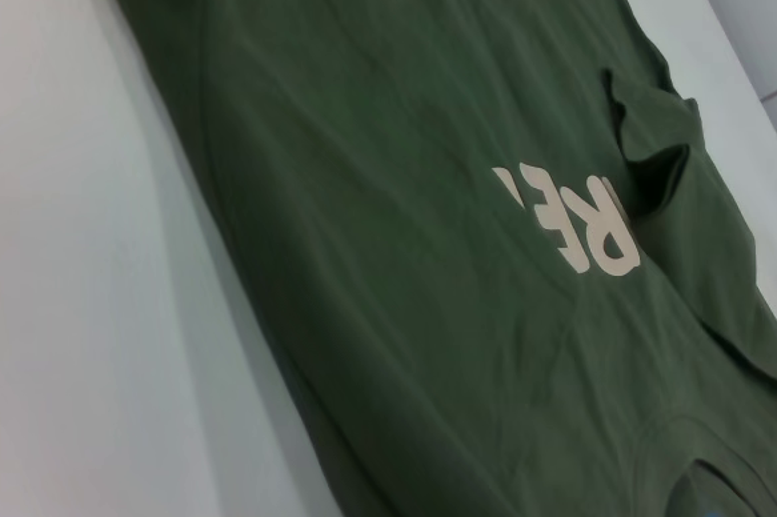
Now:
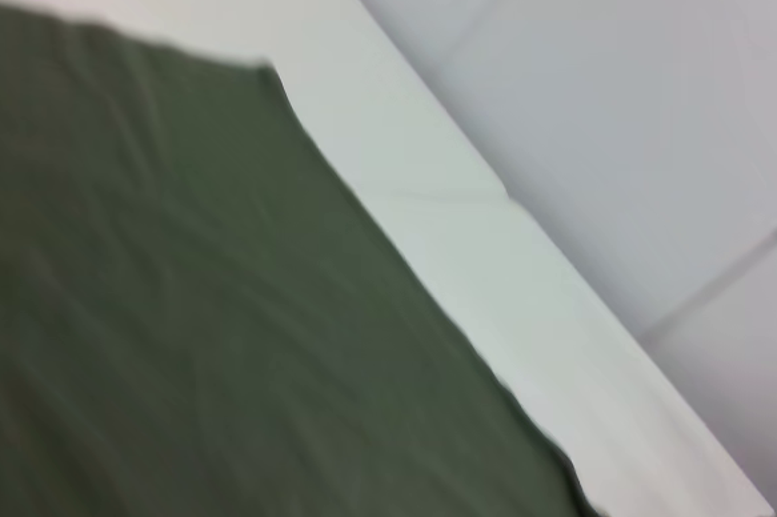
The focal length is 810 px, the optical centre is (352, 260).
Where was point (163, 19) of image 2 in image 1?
out of view
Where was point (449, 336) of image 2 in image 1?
out of view
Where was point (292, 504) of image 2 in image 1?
out of view
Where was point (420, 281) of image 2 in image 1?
out of view
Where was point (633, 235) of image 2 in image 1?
out of view
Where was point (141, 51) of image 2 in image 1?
out of view
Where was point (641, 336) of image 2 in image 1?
[756, 95]
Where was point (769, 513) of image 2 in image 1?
out of view
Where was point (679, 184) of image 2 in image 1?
out of view
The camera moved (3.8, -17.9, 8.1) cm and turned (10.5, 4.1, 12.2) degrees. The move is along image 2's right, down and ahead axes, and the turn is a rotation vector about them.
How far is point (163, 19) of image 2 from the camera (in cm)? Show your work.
In image 1: out of view, so can't triangulate
Depth ≈ 60.4 cm
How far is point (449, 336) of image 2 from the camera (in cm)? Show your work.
In image 1: out of view, so can't triangulate
Depth ≈ 56.0 cm
